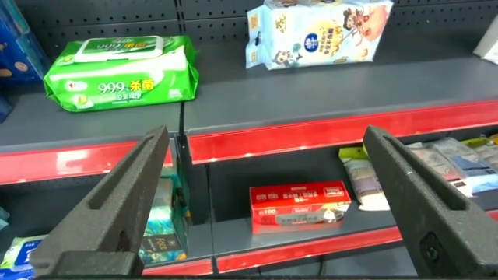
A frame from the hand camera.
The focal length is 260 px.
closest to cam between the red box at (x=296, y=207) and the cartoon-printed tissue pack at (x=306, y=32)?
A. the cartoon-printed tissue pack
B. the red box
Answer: A. the cartoon-printed tissue pack
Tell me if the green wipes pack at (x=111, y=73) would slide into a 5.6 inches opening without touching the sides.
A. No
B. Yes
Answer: B. Yes
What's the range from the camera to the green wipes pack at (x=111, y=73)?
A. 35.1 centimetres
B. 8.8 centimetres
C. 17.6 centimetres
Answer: A. 35.1 centimetres
